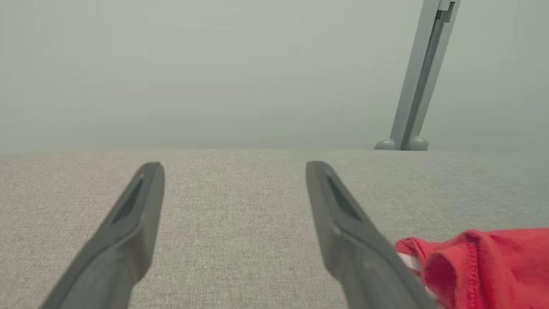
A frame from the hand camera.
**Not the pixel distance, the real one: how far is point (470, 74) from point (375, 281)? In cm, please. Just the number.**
74.7

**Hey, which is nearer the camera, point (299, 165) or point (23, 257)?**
point (23, 257)

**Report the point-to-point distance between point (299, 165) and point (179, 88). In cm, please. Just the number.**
35.8

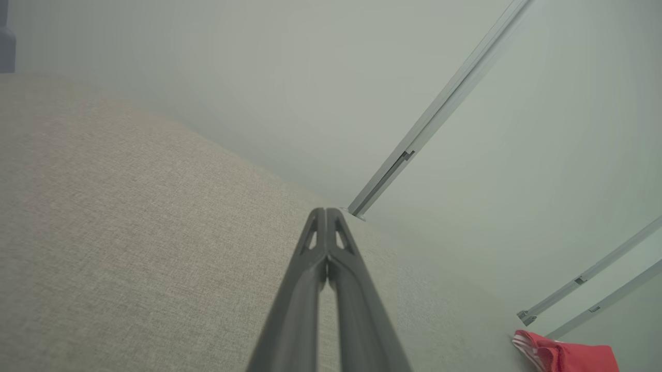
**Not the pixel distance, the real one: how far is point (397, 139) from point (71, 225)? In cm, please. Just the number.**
69.1

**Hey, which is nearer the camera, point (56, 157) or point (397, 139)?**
point (56, 157)

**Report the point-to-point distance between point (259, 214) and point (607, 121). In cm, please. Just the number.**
105.3

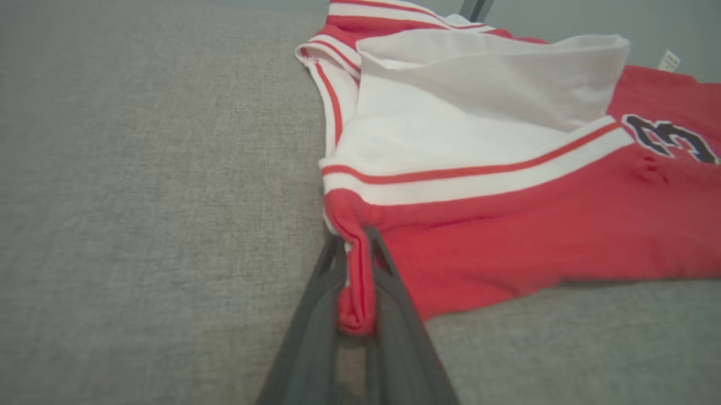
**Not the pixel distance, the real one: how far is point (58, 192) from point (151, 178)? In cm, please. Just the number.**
3.1

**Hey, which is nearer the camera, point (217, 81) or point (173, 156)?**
point (173, 156)

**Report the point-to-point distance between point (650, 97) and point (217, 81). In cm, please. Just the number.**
32.2

